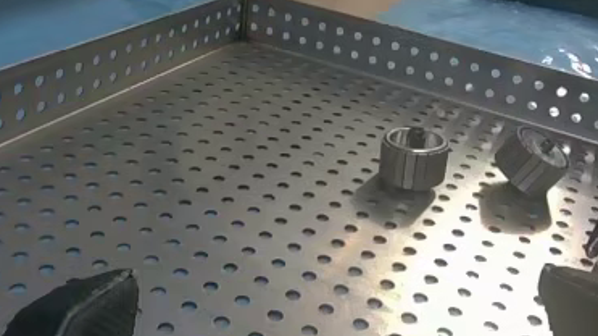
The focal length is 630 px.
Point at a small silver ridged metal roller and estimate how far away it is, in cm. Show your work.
Location: (413, 154)
Edge pixels: (381, 159), (447, 159)
Size in the image = 447 - 381 = 66 px
Actual size ≈ 3.4 cm
Distance = focal length × actual size / size in the image = 630 × 3.4 / 66 = 32.5 cm
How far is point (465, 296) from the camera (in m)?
0.269
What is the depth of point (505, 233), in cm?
31.0
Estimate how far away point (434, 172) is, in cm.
32.5
